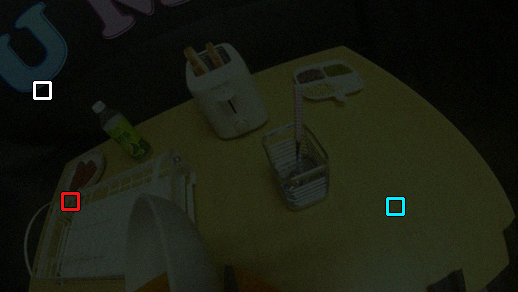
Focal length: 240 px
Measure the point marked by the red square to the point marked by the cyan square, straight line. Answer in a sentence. I'd say 78.2 cm.
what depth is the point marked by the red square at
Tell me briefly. Maybe 52.8 cm.
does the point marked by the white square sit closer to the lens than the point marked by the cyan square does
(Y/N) N
